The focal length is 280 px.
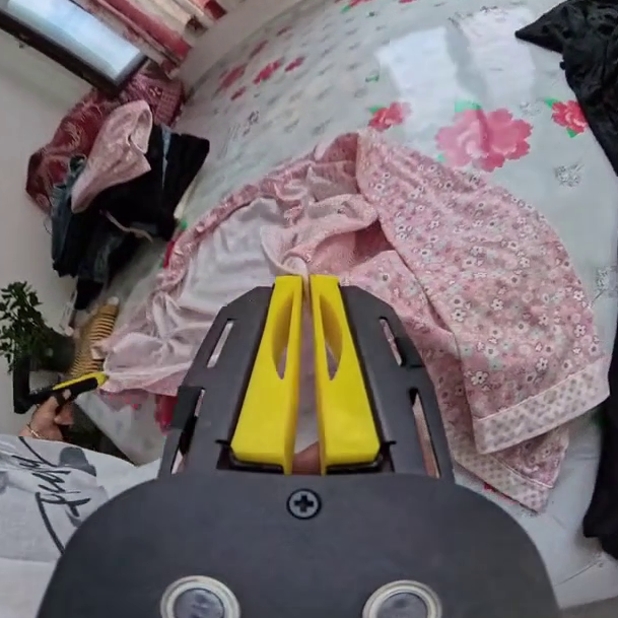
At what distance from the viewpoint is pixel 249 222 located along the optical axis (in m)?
0.495

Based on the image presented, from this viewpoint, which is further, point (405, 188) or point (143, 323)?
point (143, 323)

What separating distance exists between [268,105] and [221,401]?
84.0cm

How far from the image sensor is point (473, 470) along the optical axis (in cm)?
20.4

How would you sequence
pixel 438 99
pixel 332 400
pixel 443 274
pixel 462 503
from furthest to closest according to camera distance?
1. pixel 438 99
2. pixel 443 274
3. pixel 332 400
4. pixel 462 503

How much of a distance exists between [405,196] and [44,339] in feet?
4.173

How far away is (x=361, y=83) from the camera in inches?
18.20

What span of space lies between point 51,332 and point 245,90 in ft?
3.998

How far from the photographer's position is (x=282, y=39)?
83.2 centimetres

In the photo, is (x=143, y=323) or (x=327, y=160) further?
(x=143, y=323)

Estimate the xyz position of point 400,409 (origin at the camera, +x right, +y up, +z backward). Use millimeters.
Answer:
(23, -26, -69)

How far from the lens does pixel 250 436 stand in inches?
2.52

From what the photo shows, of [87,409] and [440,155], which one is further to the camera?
[87,409]

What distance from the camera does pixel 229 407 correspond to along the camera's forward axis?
2.73 inches

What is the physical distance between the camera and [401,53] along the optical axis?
42.7 centimetres

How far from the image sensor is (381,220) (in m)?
0.306

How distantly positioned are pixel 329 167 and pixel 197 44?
1491 millimetres

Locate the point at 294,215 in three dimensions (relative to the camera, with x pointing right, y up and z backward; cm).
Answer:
(-2.1, 14.0, -41.3)

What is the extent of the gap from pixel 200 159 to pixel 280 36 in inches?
31.01

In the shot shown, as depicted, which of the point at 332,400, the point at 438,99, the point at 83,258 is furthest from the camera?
the point at 83,258

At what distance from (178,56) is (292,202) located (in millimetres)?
1479

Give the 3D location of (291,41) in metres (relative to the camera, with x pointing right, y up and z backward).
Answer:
(-0.048, 1.003, -0.775)

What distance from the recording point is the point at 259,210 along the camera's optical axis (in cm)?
47.9
